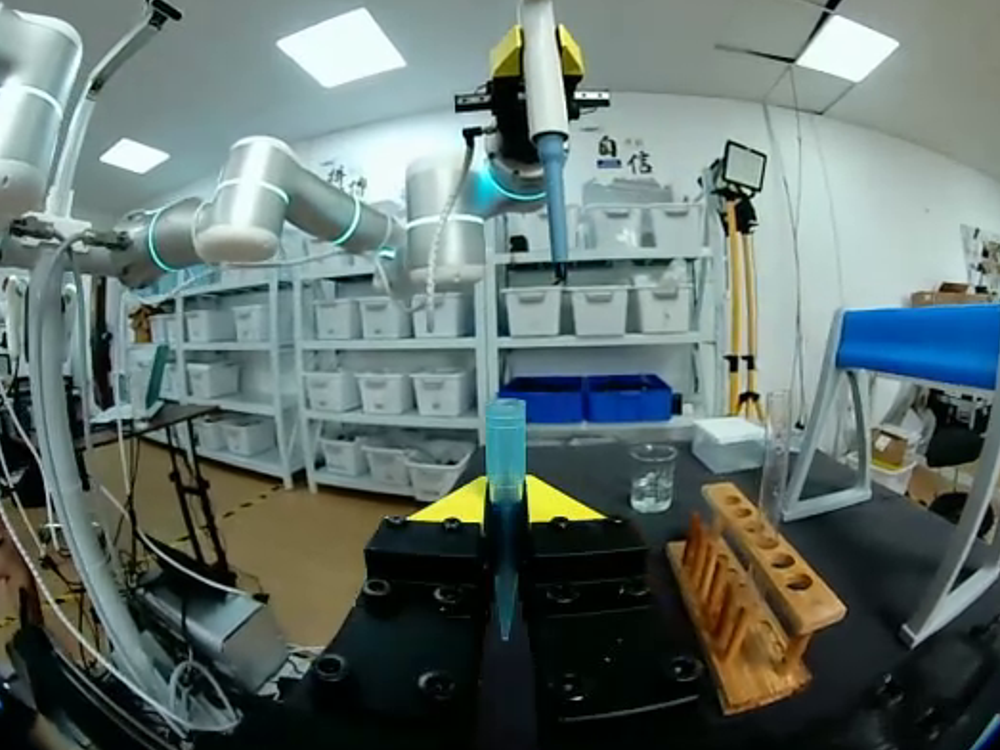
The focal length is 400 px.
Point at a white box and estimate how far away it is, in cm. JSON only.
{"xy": [601, 307], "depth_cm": 184.6}
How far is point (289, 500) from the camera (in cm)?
205.3
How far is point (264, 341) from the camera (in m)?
2.26
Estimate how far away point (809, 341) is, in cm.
223.0
